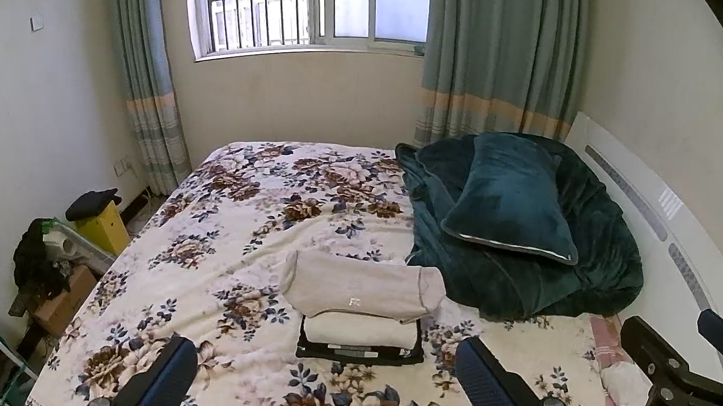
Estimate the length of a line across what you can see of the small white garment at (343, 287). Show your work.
True size ≈ 35.3 cm
Edge pixels: (282, 279), (440, 302)
Apparent size = sqrt((440 - 282)^2 + (302 - 279)^2) = 160 px
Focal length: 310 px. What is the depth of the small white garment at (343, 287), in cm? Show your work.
Depth = focal length * true size / apparent size = 310 * 35.3 / 160 = 68.4 cm
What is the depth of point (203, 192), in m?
1.281
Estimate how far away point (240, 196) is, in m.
1.227
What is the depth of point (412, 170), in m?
1.249
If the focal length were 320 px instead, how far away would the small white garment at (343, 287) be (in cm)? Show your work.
Depth = focal length * true size / apparent size = 320 * 35.3 / 160 = 70.6 cm
